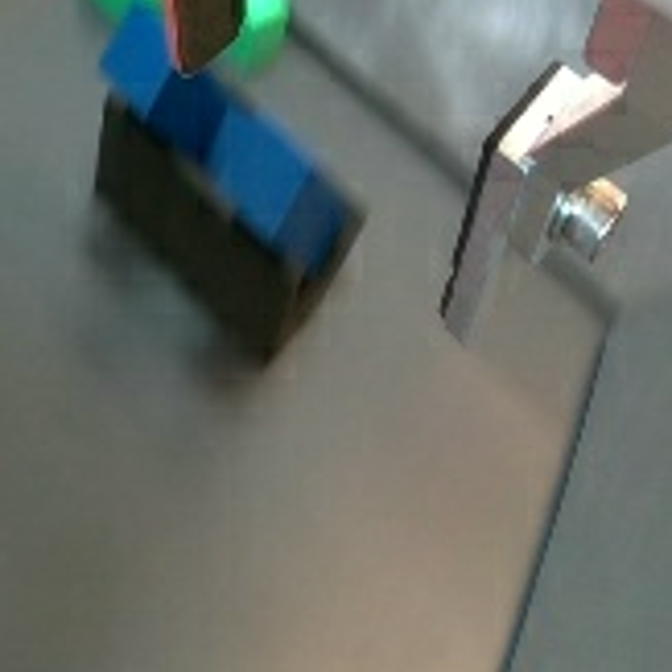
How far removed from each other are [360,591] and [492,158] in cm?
20.2

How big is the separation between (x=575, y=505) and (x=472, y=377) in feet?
0.244

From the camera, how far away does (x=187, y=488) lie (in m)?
0.271

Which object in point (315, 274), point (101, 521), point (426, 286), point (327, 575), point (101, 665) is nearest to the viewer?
point (101, 665)

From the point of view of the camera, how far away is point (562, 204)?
4.24 inches

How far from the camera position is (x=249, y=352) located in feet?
1.049

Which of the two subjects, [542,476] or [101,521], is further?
[542,476]

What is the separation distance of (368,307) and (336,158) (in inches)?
4.08

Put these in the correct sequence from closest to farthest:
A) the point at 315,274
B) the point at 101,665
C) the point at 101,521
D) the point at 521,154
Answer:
the point at 521,154 < the point at 101,665 < the point at 101,521 < the point at 315,274

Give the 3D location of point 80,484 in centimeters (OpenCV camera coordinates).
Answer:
(-10.1, 4.4, 25.2)

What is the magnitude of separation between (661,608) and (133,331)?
0.810 feet

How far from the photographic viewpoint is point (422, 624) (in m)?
0.284

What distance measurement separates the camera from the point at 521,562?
32.4 centimetres

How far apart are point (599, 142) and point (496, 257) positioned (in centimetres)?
2.4

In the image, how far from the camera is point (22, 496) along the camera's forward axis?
240mm

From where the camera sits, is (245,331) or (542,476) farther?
(542,476)

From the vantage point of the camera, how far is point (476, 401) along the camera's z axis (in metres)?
0.370

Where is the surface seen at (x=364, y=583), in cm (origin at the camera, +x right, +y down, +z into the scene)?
(1.2, 7.9, 28.3)

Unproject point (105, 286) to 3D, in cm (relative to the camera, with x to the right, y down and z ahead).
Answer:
(-11.2, -1.8, 30.6)

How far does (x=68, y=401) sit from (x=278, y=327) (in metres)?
0.097

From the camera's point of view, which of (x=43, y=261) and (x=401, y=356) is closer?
(x=43, y=261)

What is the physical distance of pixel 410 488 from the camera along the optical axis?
0.320 m

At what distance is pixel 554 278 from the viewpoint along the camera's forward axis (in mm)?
471
